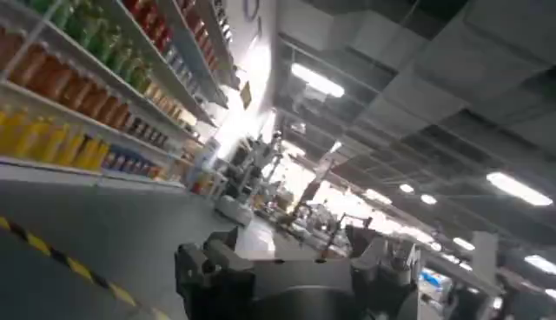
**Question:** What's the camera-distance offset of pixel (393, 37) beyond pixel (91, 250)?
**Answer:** 2.68 m

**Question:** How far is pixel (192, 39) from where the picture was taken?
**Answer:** 2.24 m

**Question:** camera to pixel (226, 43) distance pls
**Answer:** 2.86 m

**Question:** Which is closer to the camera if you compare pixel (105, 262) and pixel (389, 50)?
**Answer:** Pixel (105, 262)

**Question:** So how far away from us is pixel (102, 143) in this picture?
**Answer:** 1.95 m

